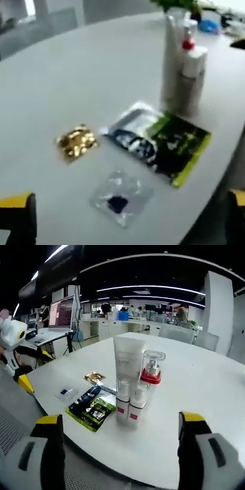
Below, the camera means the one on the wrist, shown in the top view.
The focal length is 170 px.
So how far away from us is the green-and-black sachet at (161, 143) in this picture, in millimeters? Approx. 261 millimeters.
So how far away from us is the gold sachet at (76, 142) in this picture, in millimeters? Approx. 282 millimeters.
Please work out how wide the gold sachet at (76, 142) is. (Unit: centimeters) Approx. 6.0 centimeters.
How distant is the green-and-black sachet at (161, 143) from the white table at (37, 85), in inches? Approx. 15.8 inches.
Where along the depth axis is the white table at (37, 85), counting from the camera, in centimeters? Approx. 45.3 centimeters.
